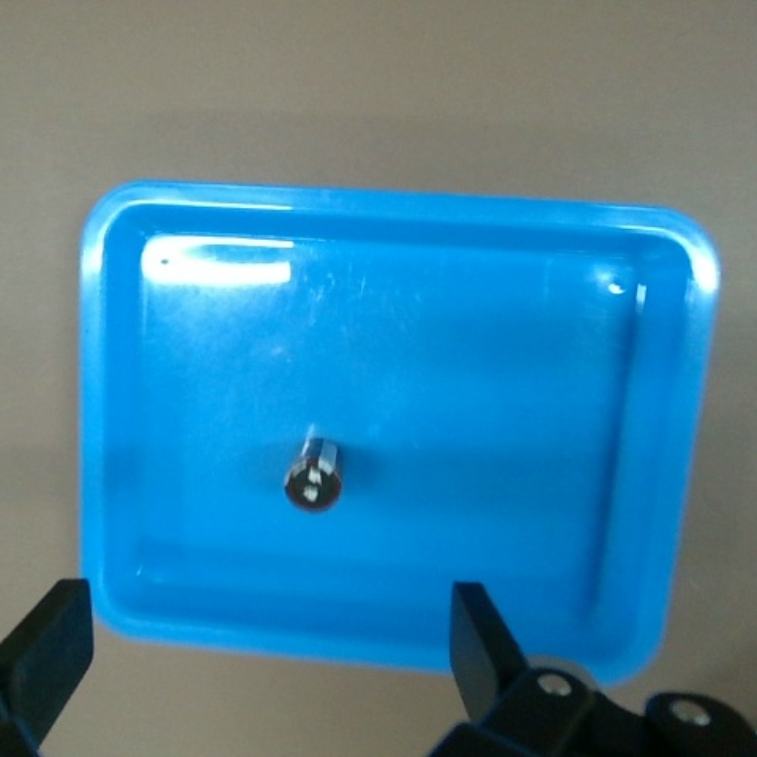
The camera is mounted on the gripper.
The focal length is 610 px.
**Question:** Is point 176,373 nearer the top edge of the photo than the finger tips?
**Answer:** Yes.

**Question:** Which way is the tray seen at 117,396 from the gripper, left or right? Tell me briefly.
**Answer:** Confirmed: left.

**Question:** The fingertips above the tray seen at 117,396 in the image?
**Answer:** No.

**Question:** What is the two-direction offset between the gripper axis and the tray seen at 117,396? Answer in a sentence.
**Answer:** Shift 102 mm to the left and 39 mm up.

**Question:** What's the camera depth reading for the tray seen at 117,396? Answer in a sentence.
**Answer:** I'd estimate 355 mm.

